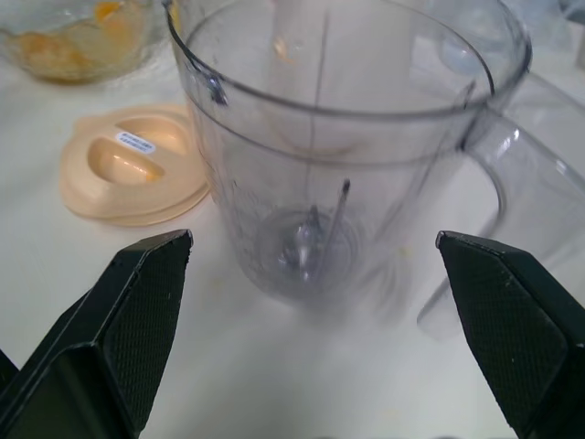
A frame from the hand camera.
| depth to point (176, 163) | 28.9 cm |
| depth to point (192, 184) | 28.4 cm |
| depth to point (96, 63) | 38.4 cm |
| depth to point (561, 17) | 40.8 cm |
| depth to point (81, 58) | 37.8 cm |
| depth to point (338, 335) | 23.5 cm |
